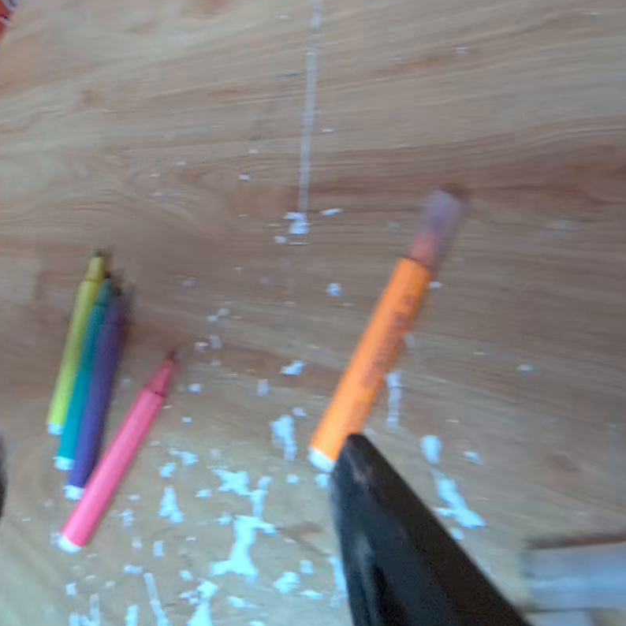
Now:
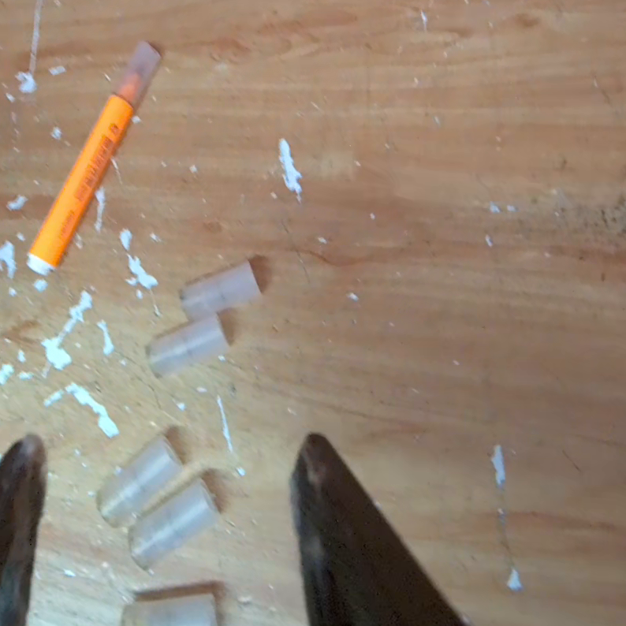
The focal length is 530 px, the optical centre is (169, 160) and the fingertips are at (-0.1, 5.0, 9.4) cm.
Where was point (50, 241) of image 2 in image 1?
[337, 432]
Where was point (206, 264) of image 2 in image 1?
[559, 520]
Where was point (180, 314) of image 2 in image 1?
[521, 586]
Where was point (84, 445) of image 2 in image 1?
out of view
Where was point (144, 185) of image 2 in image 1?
[453, 378]
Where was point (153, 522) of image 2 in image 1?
out of view
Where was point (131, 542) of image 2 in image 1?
out of view
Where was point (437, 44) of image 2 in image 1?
out of view
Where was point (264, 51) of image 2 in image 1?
out of view
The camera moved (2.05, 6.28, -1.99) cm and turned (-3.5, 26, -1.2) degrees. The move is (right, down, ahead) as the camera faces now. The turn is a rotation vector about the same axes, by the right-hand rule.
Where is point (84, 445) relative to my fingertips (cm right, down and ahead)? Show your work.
Same point in image 1: out of view, so can't triangulate
Depth by eye ≈ 24.3 cm
Right of the camera ≈ -3.9 cm
Down from the camera ≈ 12.3 cm
Offset = (right, down, depth) − fingertips = (-3.9, 12.3, 24.3) − (-0.1, 5.0, 9.4) = (-3.8, 7.3, 14.9) cm
Would the fingertips close on that exact spot? no
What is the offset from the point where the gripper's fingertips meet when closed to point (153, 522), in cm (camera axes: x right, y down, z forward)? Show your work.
Same point in image 1: out of view, so can't triangulate
Depth by eye ≈ 21.5 cm
Right of the camera ≈ -0.6 cm
Down from the camera ≈ 13.8 cm
Offset = (right, down, depth) − fingertips = (-0.6, 13.8, 21.5) − (-0.1, 5.0, 9.4) = (-0.5, 8.8, 12.1) cm
Would the fingertips close on that exact spot? no
